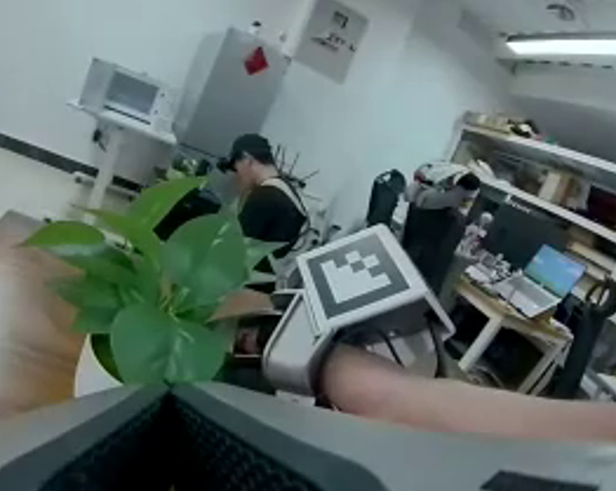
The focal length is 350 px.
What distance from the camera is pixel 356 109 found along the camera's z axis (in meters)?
3.036

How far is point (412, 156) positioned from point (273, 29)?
68.81 inches

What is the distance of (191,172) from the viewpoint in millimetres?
1989

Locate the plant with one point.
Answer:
(161,285)

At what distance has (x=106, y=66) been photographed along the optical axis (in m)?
1.448

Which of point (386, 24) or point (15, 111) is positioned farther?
point (386, 24)

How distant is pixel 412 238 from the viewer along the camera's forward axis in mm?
2135

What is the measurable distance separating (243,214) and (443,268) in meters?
1.063

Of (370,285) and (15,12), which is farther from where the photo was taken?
(15,12)

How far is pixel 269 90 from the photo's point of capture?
2316 mm

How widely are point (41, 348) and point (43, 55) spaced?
2.862 metres

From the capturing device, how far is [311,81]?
9.091 ft

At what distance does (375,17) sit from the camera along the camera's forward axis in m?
2.790

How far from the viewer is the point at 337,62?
279.3 cm

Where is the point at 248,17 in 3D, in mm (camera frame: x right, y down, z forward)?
(-368, -1813, 2496)

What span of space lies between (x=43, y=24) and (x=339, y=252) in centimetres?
303.1

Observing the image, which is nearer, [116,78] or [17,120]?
[116,78]

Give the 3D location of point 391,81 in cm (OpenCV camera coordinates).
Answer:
(80.2, -141.1, 308.6)
